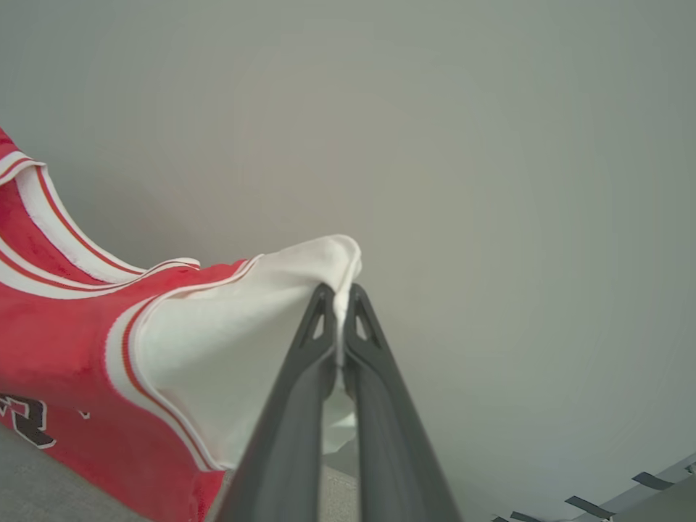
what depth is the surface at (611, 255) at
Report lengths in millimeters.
Looks like 311 mm.
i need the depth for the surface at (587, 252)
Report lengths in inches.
12.4 in, roughly.
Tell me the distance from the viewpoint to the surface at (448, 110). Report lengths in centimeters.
The camera is 28.2 cm from the surface at (448, 110).
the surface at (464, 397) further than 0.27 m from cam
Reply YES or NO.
YES
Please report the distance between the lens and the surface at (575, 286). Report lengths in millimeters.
The surface at (575, 286) sits about 332 mm away.
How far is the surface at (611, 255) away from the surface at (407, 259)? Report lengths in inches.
approx 6.8 in
